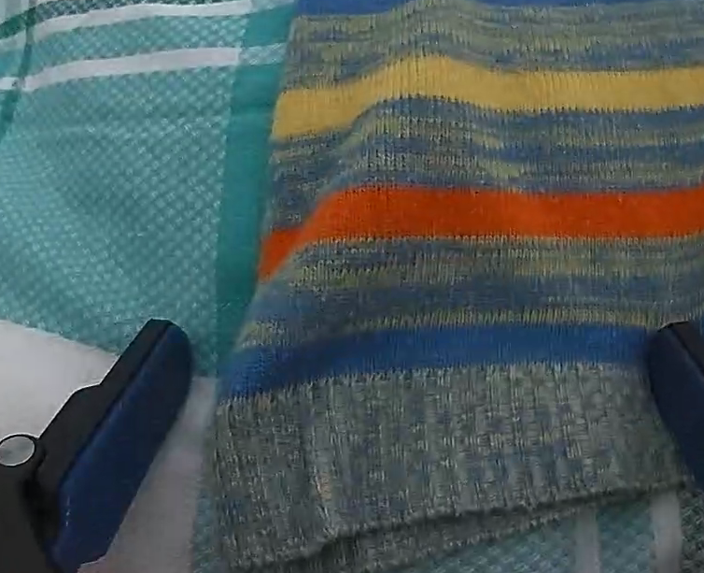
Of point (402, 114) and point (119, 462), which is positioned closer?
point (119, 462)

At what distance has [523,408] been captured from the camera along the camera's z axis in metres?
0.09

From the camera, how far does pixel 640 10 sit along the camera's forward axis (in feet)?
0.34

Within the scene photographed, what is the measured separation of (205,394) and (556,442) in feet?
0.20

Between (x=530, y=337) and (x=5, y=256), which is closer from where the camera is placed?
(x=530, y=337)

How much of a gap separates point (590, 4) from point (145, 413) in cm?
12.1

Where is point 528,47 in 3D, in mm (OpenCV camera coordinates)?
(36, -48, 108)

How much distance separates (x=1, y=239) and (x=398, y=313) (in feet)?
0.31

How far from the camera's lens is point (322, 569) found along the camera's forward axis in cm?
9.1

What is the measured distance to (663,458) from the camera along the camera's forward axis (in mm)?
87

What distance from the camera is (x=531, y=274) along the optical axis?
0.317 ft

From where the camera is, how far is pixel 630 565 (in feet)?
0.27

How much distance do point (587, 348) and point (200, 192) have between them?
0.08 meters

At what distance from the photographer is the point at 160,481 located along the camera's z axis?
0.10 m

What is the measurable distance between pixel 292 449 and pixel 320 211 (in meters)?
0.04

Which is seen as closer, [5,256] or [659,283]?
[659,283]

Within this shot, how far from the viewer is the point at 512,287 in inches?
3.80

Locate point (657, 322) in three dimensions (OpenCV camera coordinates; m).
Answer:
(0.053, 0.008, 0.093)

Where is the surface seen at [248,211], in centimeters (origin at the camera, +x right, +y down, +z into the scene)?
(-2.0, -1.4, 11.0)

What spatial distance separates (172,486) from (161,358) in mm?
24

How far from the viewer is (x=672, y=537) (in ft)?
0.27
